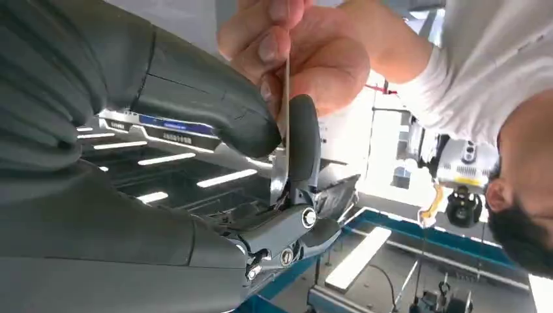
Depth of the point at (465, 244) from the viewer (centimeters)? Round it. ~291 cm
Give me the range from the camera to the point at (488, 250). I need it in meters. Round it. ~2.80 m
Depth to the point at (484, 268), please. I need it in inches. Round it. ~110 in
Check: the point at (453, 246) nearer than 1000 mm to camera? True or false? False
